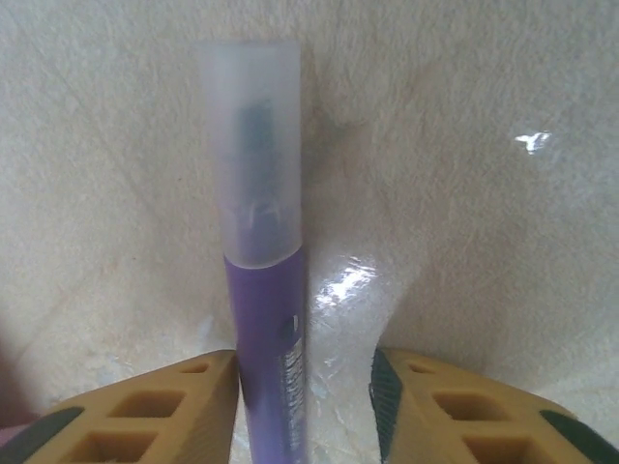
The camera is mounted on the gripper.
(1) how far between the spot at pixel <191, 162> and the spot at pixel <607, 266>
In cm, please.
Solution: Approximately 7.4 centimeters.
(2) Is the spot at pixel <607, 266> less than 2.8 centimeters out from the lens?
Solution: no
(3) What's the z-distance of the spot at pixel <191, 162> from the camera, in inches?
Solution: It's about 2.8 inches away.
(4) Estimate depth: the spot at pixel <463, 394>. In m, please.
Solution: About 0.071 meters from the camera.
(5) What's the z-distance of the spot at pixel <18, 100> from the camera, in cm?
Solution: 7.2 centimeters, roughly.
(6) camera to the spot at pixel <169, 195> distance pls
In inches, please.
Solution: The spot at pixel <169, 195> sits about 2.9 inches away.
